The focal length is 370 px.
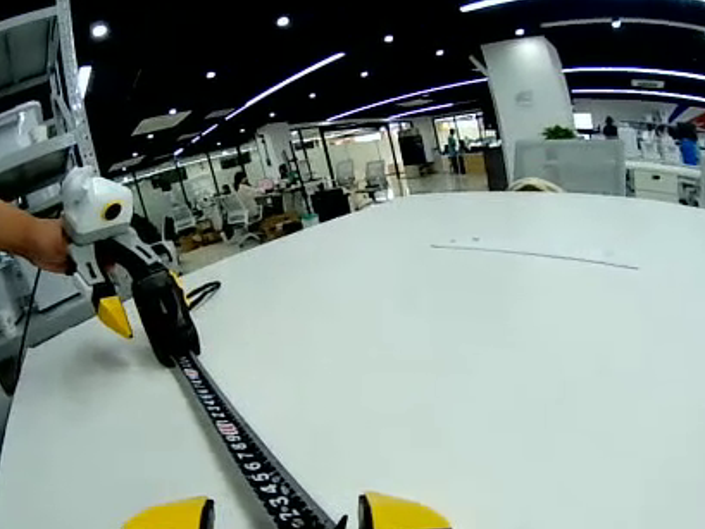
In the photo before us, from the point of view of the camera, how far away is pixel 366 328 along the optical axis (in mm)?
305

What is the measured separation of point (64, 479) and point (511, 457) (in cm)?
26.8

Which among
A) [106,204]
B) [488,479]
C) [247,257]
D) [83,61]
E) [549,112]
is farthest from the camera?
[549,112]

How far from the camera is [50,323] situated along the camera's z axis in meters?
0.84

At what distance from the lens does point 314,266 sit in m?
0.54

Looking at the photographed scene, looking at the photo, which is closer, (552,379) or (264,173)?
(552,379)

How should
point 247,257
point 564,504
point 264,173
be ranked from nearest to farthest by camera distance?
point 564,504, point 247,257, point 264,173

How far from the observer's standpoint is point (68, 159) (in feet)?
3.40

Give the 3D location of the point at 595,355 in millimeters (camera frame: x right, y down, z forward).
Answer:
(168, 51, 202)

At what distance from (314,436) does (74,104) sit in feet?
3.94

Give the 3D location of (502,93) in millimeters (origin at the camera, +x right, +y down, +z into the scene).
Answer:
(2241, -2524, 4593)

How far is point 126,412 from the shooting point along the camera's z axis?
227mm

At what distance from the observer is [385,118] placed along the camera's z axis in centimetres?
584.7

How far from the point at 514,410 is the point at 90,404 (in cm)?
33.5

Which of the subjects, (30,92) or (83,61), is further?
(83,61)

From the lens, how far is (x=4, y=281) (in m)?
0.85

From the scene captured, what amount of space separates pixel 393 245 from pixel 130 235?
38.0 centimetres

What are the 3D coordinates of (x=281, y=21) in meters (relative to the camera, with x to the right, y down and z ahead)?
(-0.564, -2.488, 3.044)

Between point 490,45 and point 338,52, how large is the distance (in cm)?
224.2

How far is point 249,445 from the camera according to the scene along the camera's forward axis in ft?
0.54

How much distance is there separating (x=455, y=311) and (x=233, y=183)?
18.599ft

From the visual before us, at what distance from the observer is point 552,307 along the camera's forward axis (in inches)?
10.92

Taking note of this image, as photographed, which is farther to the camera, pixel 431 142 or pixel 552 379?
pixel 431 142
